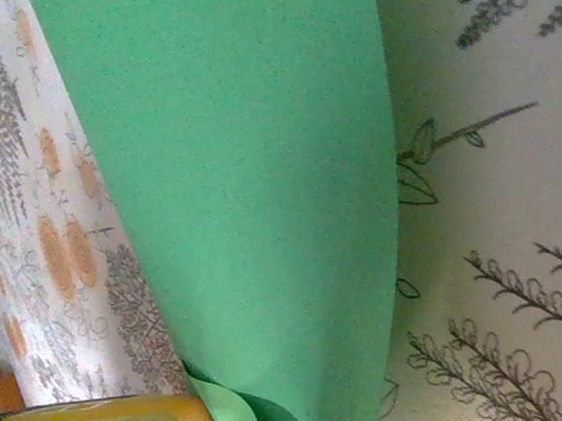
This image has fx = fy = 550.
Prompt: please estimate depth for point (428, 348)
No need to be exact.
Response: 3 inches

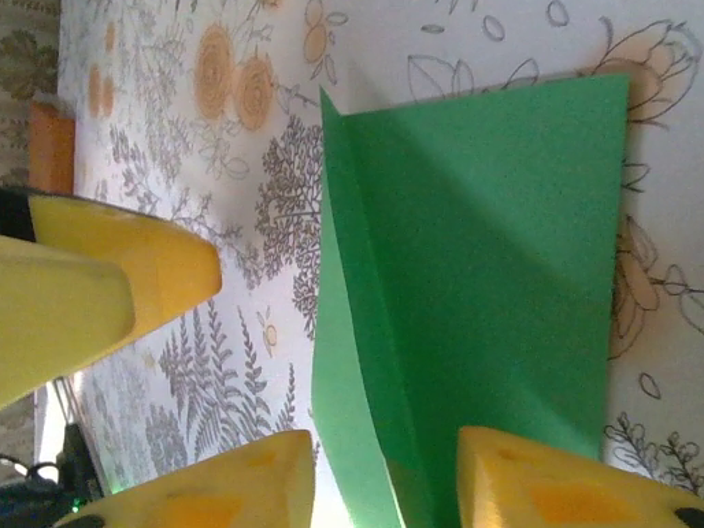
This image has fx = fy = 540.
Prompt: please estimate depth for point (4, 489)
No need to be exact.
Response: 17 inches

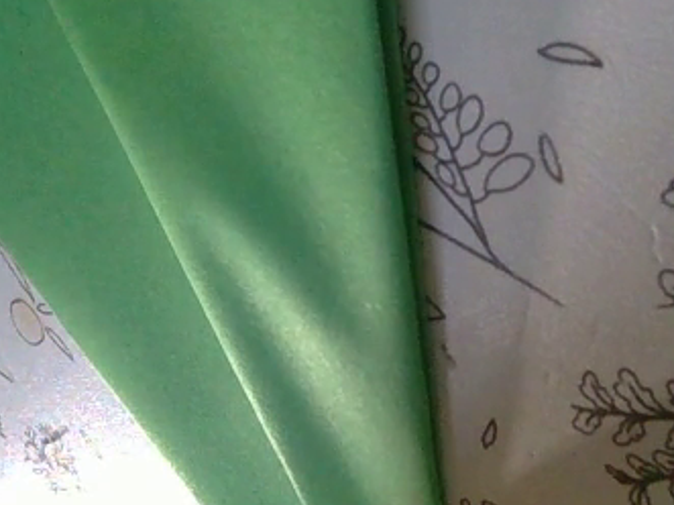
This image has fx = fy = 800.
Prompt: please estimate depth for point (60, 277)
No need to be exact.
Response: 4 inches

